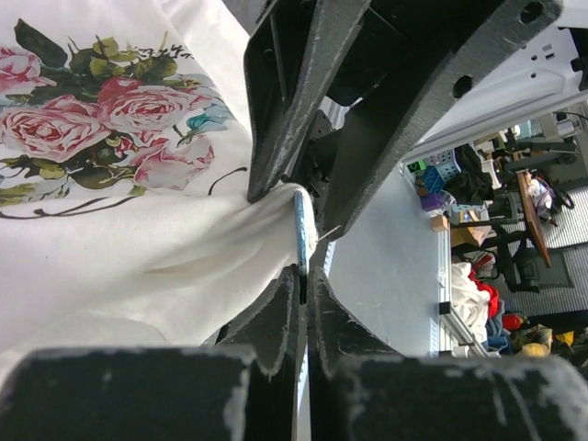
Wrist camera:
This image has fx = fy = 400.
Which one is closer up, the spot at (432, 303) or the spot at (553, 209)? That's the spot at (432, 303).
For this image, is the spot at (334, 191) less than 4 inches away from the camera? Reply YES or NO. NO
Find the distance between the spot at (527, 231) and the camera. Close to 128.2 inches.
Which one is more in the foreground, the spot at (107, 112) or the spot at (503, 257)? The spot at (107, 112) sits closer.
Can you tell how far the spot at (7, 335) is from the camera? 9.7 inches, roughly.
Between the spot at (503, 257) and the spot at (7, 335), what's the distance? They're about 161.2 inches apart.
